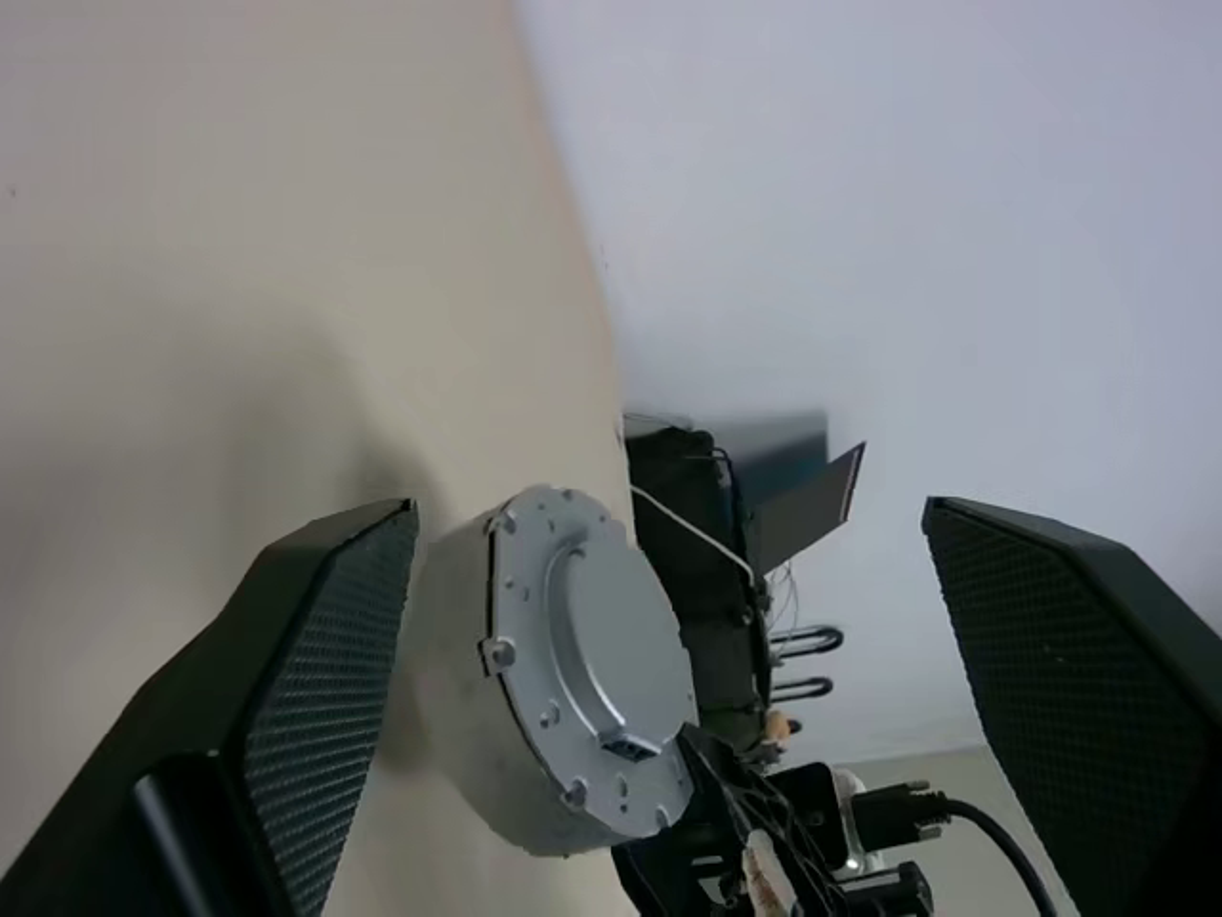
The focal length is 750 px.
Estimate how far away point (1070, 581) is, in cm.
7.1
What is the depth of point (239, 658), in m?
0.063
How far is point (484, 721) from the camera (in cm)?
16.0
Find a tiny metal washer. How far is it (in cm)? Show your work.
Location: (558, 717)
Edges: (517, 496), (587, 849)
Size in the image = √((587 - 517)² + (849 - 496)²) = 360 px
Real size ≈ 8.5 cm
Distance from the camera = focal length × real size / size in the image = 750 × 8.5 / 360 = 17.7 cm
